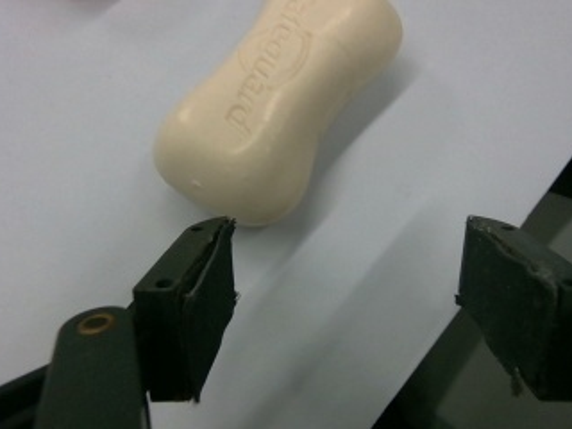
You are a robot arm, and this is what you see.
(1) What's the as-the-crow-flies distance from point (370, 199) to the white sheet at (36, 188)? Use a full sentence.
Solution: distance from point (370, 199) to the white sheet at (36, 188) is roughly 119 millimetres
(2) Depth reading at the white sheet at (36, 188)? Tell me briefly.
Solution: The white sheet at (36, 188) sits 146 millimetres from the camera.
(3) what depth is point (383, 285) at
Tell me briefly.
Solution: The scene depth at point (383, 285) is 117 millimetres.
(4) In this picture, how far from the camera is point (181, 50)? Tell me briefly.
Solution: The scene depth at point (181, 50) is 162 millimetres.
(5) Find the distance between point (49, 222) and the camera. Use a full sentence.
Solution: From the look of it, point (49, 222) is 140 millimetres from the camera.
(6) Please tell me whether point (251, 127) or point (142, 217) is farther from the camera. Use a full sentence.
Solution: Between point (251, 127) and point (142, 217), the object deeper in the scene is point (142, 217).
